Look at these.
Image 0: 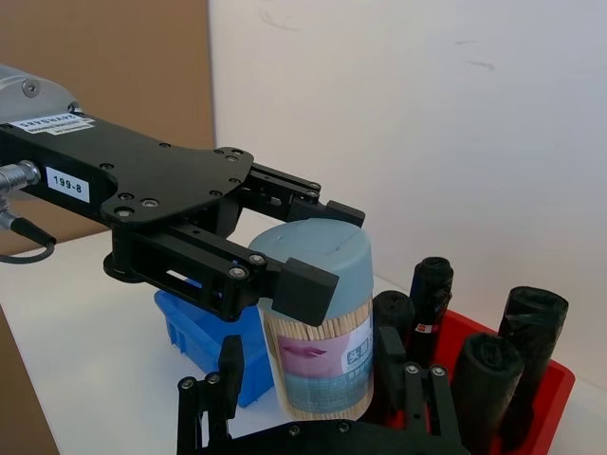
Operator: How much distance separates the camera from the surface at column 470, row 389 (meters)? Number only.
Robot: 0.266
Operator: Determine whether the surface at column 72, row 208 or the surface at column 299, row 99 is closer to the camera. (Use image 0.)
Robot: surface at column 72, row 208
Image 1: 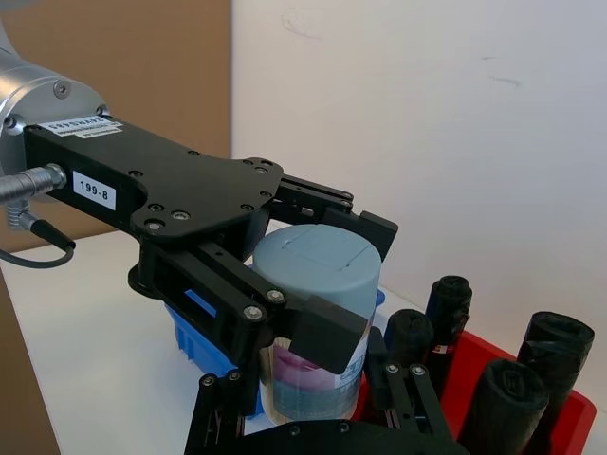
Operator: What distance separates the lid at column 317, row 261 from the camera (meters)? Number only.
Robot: 0.127
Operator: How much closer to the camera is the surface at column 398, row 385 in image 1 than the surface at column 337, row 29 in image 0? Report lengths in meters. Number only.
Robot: 0.440
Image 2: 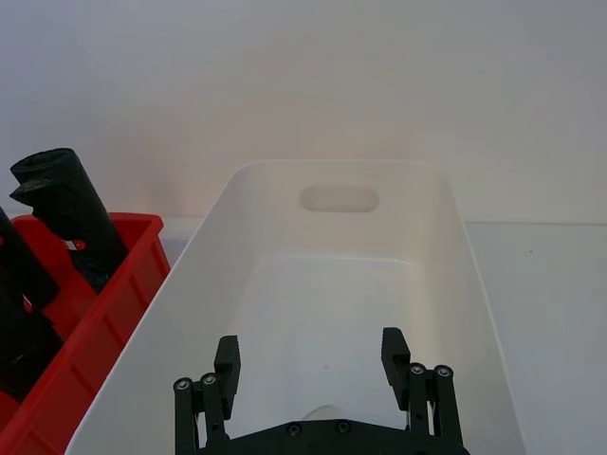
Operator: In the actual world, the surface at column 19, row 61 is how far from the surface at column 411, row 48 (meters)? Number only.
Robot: 0.412
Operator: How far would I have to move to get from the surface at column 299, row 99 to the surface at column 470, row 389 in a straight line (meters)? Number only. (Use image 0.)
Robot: 0.547
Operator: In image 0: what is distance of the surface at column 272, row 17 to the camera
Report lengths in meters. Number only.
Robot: 0.657
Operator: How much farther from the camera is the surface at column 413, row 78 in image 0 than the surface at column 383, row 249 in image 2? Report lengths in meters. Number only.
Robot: 0.120
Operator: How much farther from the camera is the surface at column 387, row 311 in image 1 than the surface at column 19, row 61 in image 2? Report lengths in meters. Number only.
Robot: 0.193
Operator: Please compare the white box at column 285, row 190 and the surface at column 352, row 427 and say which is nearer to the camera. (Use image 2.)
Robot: surface at column 352, row 427
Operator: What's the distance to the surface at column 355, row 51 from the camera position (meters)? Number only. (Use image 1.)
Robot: 0.583
